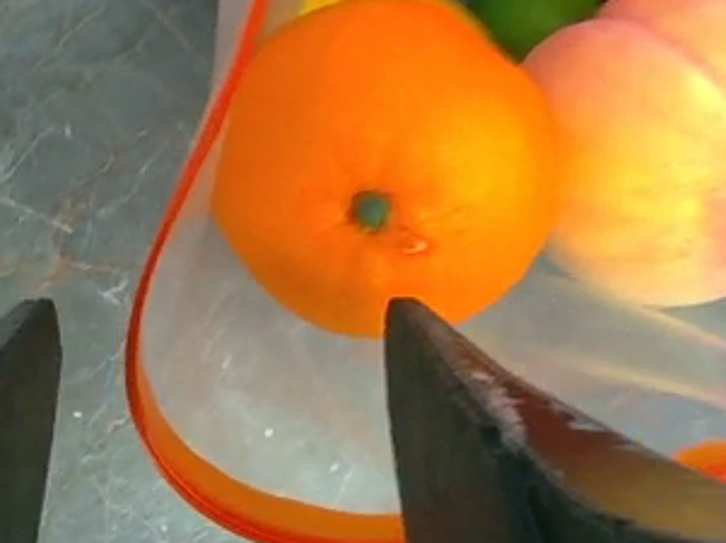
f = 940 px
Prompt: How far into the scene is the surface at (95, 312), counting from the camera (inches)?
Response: approx. 11.4 inches

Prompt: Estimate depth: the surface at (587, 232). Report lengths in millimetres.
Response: approx. 228 millimetres

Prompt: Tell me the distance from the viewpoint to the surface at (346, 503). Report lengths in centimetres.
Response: approx. 32.2 centimetres

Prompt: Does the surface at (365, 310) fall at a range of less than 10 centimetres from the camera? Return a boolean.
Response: false

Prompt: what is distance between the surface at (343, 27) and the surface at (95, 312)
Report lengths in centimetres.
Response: approx. 14.4 centimetres

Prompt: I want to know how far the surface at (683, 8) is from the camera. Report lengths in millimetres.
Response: approx. 229 millimetres

